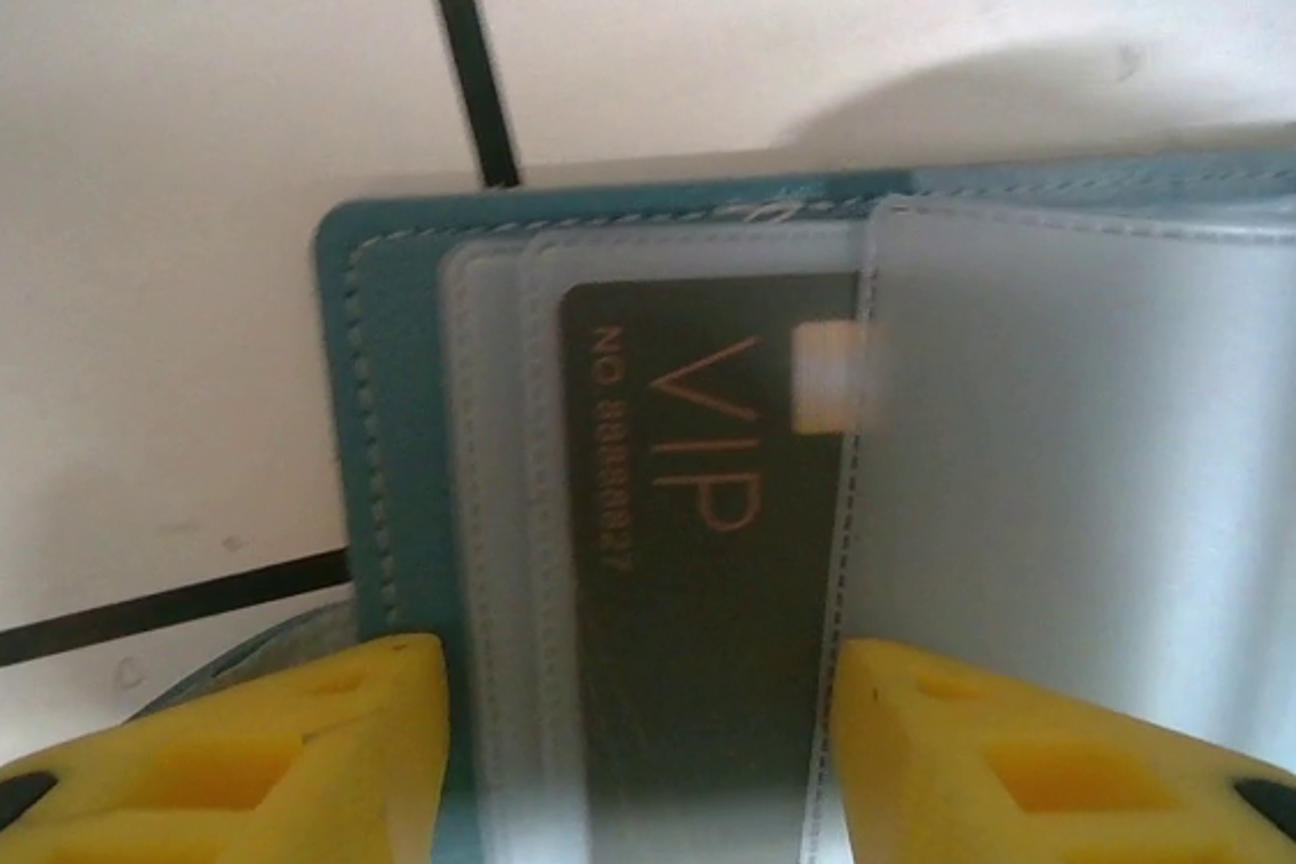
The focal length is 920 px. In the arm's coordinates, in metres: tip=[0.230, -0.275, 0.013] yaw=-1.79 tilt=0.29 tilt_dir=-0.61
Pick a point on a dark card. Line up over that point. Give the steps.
Dark card: at (704, 498)
Spot straight below the gripper: (642, 676)
Offset right in the picture: about 0.006 m
Offset up in the picture: about 0.020 m
Picture right, in the arm's axes = (cos(yaw), sin(yaw)) = (cos(-1.79), sin(-1.79)) = (-0.217, -0.976)
Picture up, in the arm's axes = (-sin(yaw), cos(yaw)) = (0.976, -0.217)
Move = offset right * picture right + offset up * picture up = 0.006 * (-0.217, -0.976) + 0.020 * (0.976, -0.217) = (0.018, -0.010) m
Target = tip + move = (0.230, -0.275) + (0.018, -0.010) = (0.248, -0.285) m
Length of the move = sqrt(0.018^2 + (-0.010)^2) = 0.021 m
Lined up to begin with (within 0.02 m)? 0.021 >= 0.02, so no
